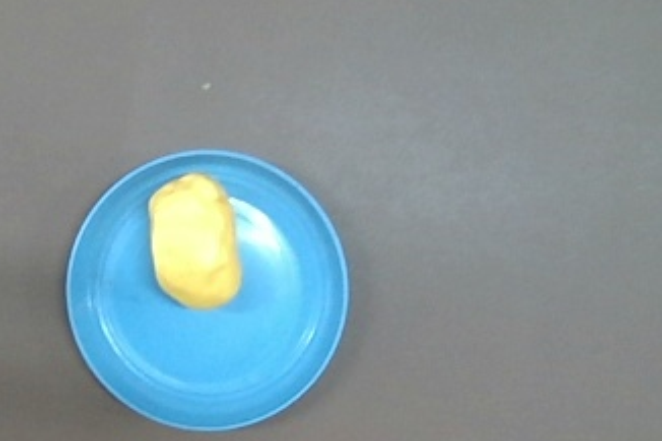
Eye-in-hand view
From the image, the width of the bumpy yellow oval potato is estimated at 5.5 cm.
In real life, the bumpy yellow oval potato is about 8.7 cm long.
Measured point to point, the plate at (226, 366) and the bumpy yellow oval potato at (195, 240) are 10.5 cm apart.
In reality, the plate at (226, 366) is 19.7 cm wide.
